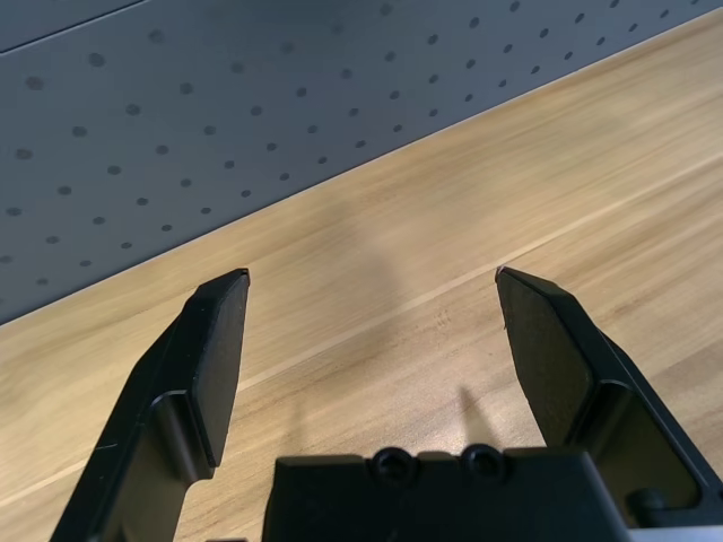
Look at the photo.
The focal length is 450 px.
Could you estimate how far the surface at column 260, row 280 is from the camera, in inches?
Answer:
The surface at column 260, row 280 sits about 10.3 inches away.
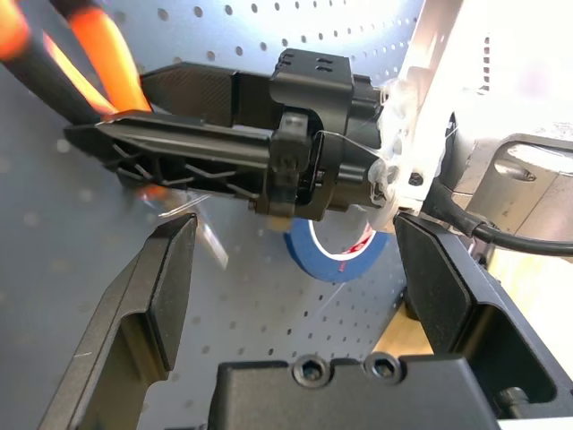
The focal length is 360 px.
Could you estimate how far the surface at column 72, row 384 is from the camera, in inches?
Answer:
The surface at column 72, row 384 sits about 2.5 inches away.
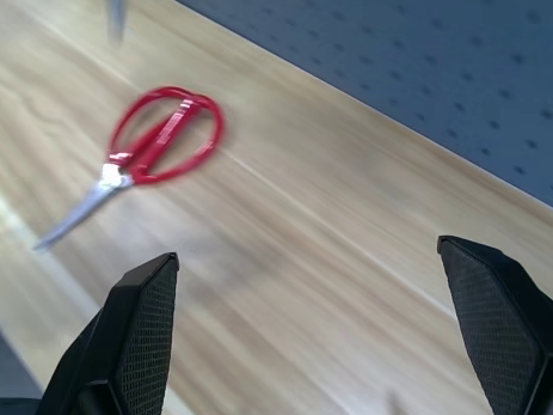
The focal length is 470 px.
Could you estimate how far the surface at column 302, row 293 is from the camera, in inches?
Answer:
The surface at column 302, row 293 sits about 11.2 inches away.
